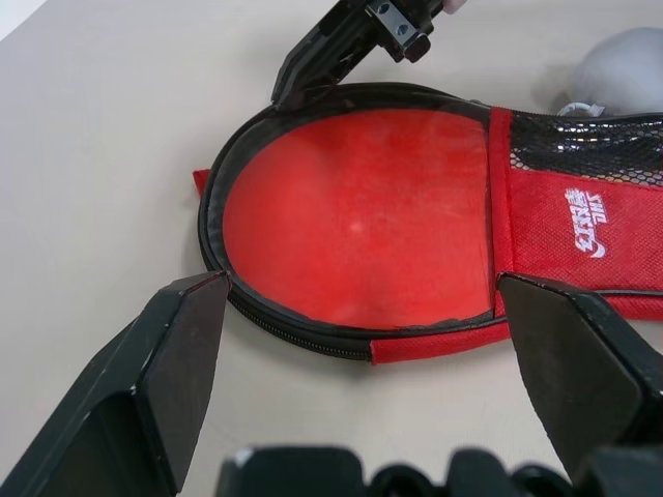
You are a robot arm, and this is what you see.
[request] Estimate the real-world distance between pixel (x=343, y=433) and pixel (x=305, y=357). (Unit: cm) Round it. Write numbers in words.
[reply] four centimetres
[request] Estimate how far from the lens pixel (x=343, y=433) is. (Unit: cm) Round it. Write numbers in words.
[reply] sixteen centimetres
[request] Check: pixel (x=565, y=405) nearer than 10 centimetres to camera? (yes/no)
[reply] yes
